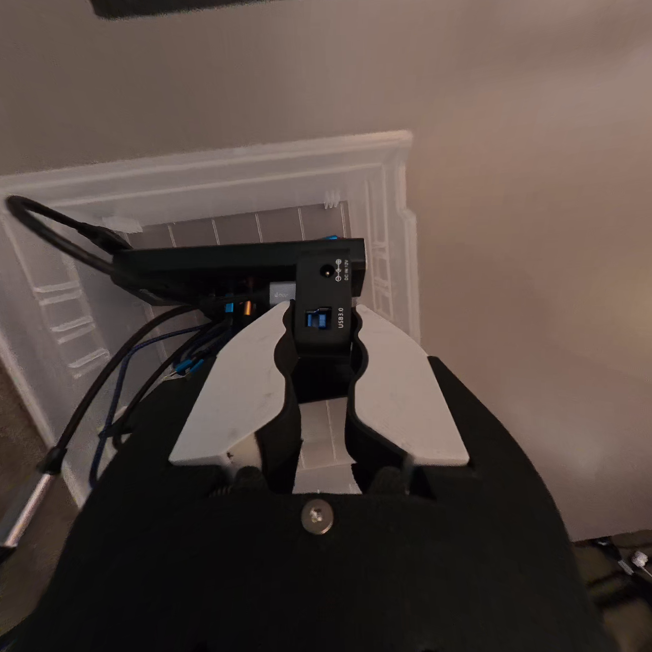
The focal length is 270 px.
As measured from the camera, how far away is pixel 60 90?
187mm

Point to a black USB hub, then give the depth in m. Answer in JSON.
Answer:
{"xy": [324, 303], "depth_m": 0.114}

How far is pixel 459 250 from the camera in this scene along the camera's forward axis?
0.24m

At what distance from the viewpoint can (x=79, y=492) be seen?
0.16m

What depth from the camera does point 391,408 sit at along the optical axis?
0.07 m

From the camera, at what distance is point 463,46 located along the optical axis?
0.649ft

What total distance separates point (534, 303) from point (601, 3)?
0.22 m

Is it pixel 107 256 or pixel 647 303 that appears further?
pixel 647 303

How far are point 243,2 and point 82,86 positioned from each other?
12.4cm

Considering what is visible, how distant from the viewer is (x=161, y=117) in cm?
19.6

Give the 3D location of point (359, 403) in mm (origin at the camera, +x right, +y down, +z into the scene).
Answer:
(9, 22, 76)

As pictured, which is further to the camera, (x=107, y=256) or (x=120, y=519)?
(x=107, y=256)

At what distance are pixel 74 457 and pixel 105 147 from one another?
0.21 meters

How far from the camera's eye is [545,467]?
1.051 feet

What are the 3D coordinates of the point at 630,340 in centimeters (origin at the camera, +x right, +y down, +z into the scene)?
(31.0, 1.5, 27.9)

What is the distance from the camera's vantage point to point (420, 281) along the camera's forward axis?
246 mm

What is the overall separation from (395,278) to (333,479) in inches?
9.56

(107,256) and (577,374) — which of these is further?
(577,374)

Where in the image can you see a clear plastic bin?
(218, 169)
